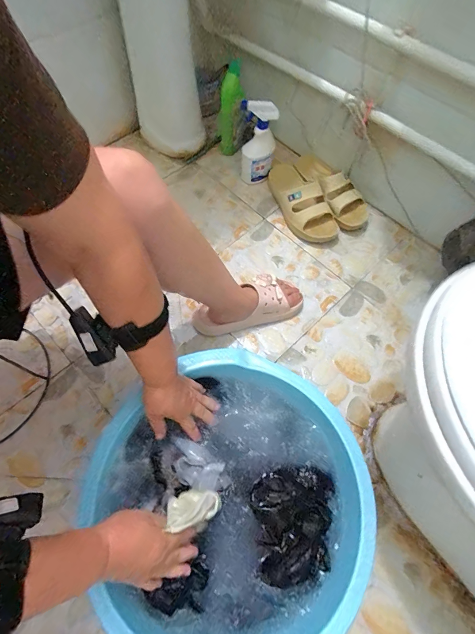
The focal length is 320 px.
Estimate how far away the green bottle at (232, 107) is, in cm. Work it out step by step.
Edge pixels: (235, 59), (225, 155)
Real size ≈ 27.6 cm
Apparent size = √((235 - 225)² + (155 - 59)²) = 97 px
Depth = focal length × real size / apparent size = 320 × 27.6 / 97 = 91.1 cm
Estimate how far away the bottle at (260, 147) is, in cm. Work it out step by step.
Edge pixels: (261, 100), (257, 183)
Real size ≈ 21.8 cm
Apparent size = √((261 - 257)² + (183 - 100)²) = 83 px
Depth = focal length × real size / apparent size = 320 × 21.8 / 83 = 84.0 cm
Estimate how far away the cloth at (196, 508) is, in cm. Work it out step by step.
Edge pixels: (166, 506), (220, 506)
Real size ≈ 7.2 cm
Apparent size = 220 - 166 = 54 px
Depth = focal length × real size / apparent size = 320 × 7.2 / 54 = 42.7 cm
